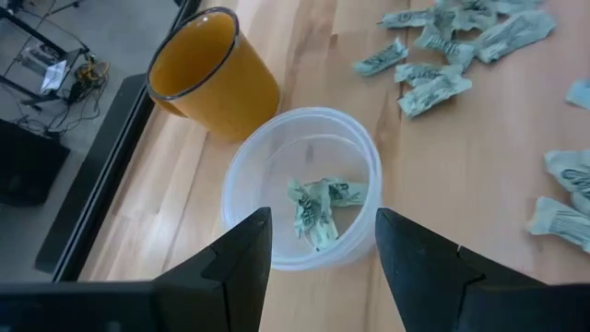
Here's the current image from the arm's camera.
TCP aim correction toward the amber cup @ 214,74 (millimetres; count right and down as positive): [-82, -44]
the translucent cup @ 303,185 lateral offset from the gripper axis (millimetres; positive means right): -6
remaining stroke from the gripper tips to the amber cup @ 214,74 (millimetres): 169
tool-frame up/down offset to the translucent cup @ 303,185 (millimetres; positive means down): 45
